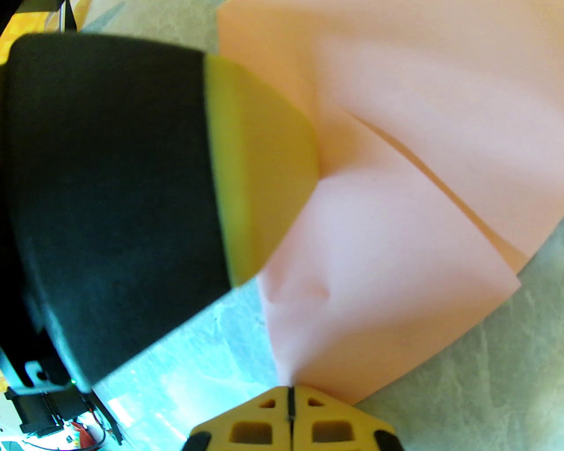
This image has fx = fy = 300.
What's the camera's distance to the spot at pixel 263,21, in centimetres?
7.4

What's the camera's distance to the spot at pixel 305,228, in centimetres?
8.0

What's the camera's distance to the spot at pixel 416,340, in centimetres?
6.7

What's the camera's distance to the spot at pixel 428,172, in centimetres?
6.0

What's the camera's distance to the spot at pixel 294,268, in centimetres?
8.3

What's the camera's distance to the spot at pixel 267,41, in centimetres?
7.5

